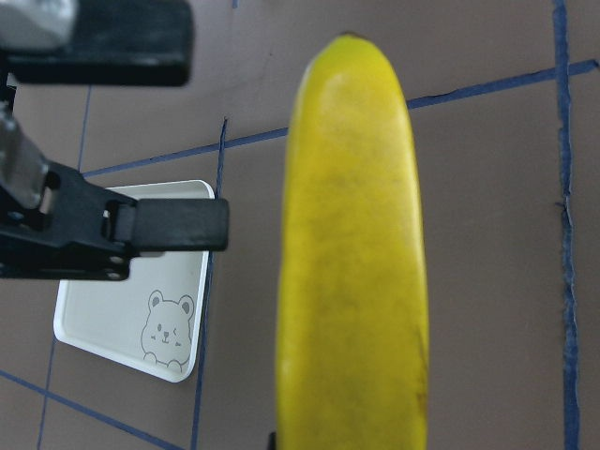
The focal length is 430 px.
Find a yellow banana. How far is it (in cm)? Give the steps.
Location: (352, 333)
Edge pixels: (283, 242), (422, 242)
Apparent span = 422 − 283 = 139 px
Real span ≈ 3.8 cm
Distance = focal length × real span ÷ apparent span = 430 × 3.8 ÷ 139 = 11.8 cm
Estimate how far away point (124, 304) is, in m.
0.666
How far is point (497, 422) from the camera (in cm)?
33.9
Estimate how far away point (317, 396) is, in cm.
11.1
